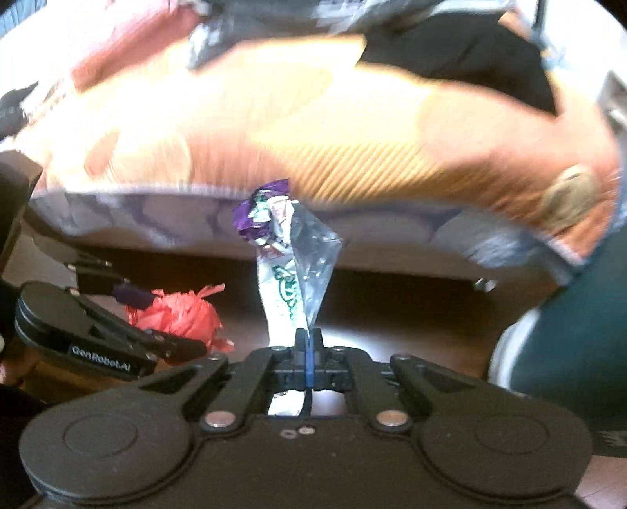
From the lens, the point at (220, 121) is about 25.8 cm away.
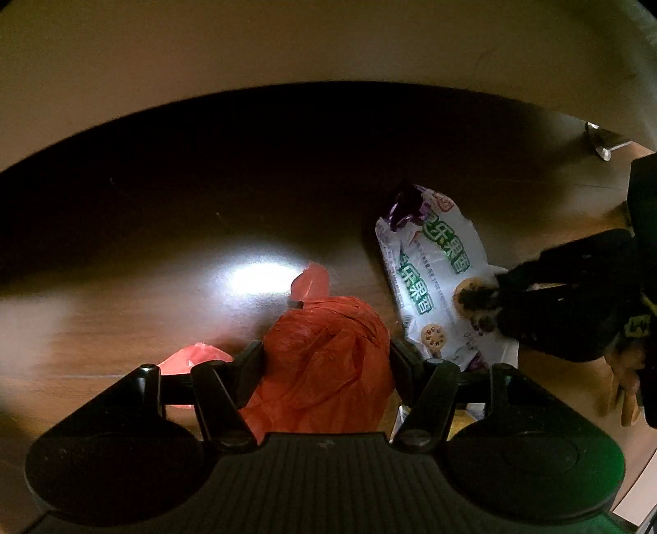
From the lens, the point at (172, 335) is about 23.9 cm away.
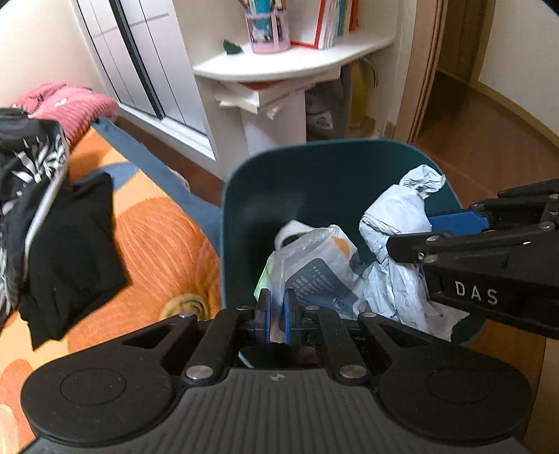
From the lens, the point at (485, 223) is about 12.5 cm away.
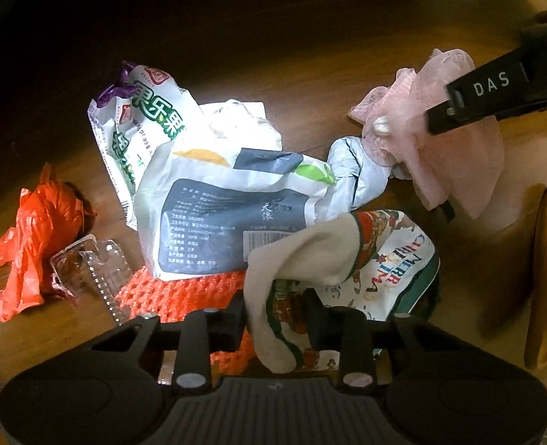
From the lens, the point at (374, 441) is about 3.9 cm away.
